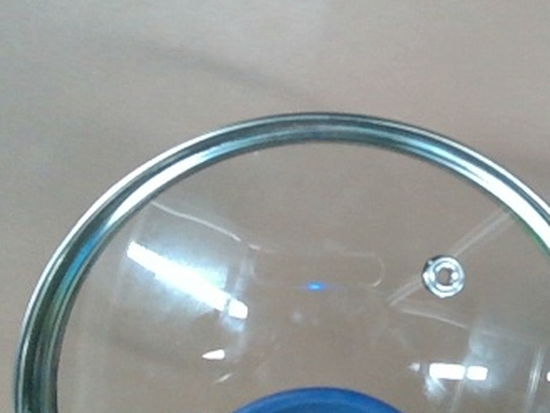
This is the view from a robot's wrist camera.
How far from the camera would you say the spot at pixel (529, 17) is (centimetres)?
31.1 cm
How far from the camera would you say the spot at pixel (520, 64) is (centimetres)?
31.7 cm
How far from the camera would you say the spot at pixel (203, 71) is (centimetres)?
36.2 cm
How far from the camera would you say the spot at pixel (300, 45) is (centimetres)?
34.5 cm
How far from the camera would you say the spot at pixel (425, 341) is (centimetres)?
32.8 cm
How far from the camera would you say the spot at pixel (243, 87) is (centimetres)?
35.7 cm
